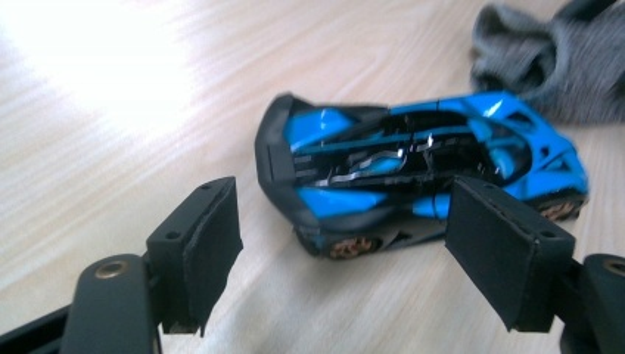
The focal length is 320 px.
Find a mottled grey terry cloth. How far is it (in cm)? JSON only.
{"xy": [554, 61], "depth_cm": 17.3}
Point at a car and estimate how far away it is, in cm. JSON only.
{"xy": [361, 162], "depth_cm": 12.6}
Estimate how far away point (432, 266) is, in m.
0.14
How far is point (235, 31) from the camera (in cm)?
22.9
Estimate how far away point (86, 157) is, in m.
0.16
